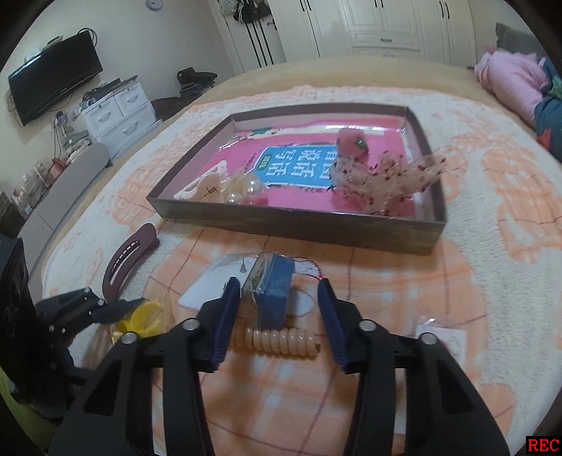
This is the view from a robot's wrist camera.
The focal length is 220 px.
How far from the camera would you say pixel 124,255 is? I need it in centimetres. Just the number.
19.3
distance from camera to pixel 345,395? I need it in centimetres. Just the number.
9.2
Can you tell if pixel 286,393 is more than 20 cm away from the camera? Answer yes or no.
No
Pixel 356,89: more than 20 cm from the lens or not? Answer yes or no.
Yes
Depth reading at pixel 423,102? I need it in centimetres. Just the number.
31.7
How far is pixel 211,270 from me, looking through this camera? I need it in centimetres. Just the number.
15.1
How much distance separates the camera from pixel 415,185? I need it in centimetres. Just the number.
13.8
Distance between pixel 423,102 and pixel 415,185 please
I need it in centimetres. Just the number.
35.7
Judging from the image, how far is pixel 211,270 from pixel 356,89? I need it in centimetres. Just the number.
49.4
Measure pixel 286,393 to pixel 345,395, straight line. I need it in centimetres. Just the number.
3.4
